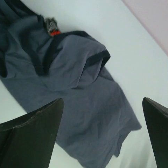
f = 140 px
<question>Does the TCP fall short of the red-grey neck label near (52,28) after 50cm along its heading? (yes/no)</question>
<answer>No.</answer>
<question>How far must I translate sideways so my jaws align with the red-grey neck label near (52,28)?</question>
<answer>For the red-grey neck label near (52,28): 112mm left.</answer>
